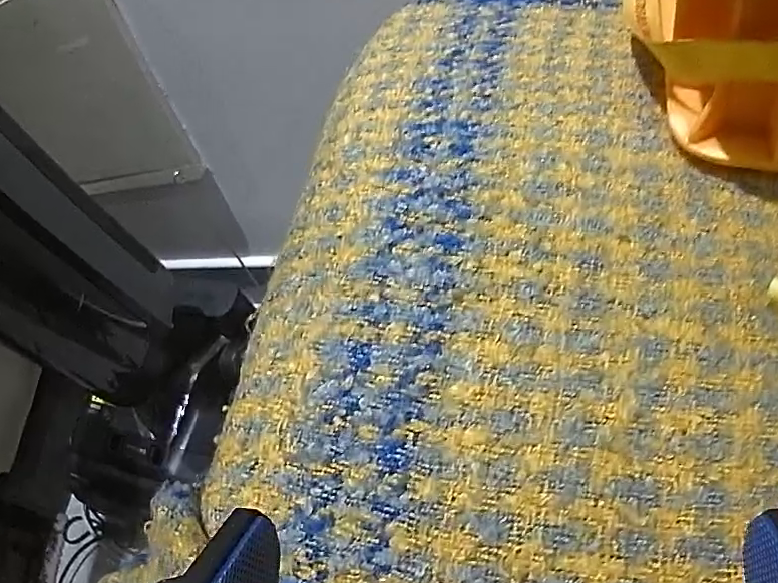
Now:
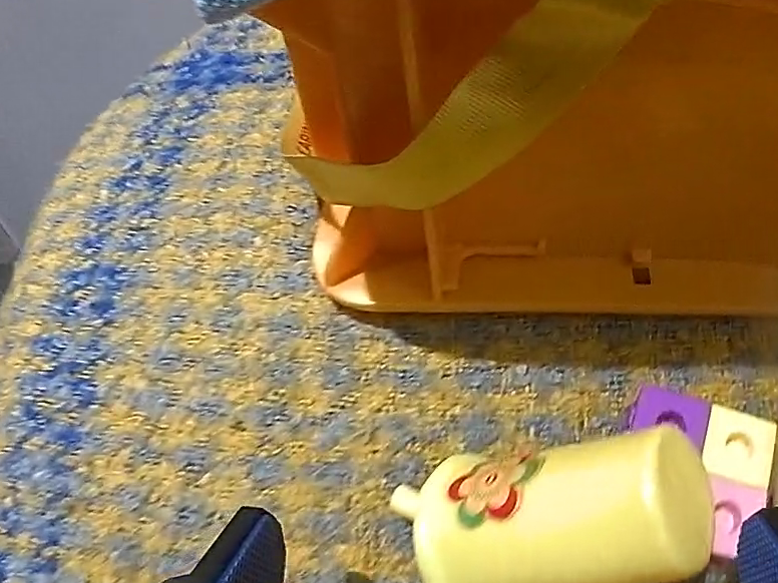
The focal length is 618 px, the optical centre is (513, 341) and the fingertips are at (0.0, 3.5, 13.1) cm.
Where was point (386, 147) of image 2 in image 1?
out of view
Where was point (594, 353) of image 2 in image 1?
out of view
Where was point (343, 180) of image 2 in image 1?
[721, 60]
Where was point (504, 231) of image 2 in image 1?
out of view
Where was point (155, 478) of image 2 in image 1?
[553, 272]
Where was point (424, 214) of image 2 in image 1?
out of view
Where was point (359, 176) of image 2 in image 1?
[752, 54]
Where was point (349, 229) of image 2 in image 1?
[714, 102]
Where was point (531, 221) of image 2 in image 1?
out of view
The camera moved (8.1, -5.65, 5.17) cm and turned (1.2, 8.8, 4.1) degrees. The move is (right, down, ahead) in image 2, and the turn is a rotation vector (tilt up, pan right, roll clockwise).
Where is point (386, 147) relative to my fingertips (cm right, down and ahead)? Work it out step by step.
Same point in image 1: out of view, so can't triangulate
Estimated depth ≈ 14.6 cm
Right of the camera ≈ -3.2 cm
Down from the camera ≈ -4.8 cm
From the fingertips = (right, down, depth) − fingertips = (-3.2, -4.8, 14.6) − (0.0, 3.5, 13.1) = (-3.2, -8.3, 1.5) cm
Between the fingers? no
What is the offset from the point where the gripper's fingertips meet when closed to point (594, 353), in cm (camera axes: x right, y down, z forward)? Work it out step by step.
Same point in image 1: out of view, so can't triangulate
Estimated depth ≈ 17.5 cm
Right of the camera = (x − centre x) × depth ÷ focal length = (594 − 513) × 17.5 ÷ 618 = 2.3 cm
Down from the camera = (y − centre y) × depth ÷ focal length = (353 − 341) × 17.5 ÷ 618 = 0.3 cm
From the fingertips = (right, down, depth) − fingertips = (2.3, 0.3, 17.5) − (0.0, 3.5, 13.1) = (2.3, -3.2, 4.4) cm
Between the fingers? no
